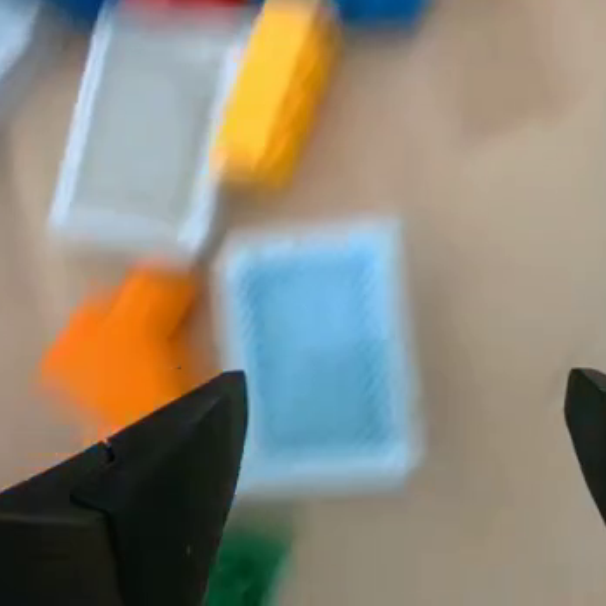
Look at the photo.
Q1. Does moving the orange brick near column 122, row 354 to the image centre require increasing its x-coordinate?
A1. yes

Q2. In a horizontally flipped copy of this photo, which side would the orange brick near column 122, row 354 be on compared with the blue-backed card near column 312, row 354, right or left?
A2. right

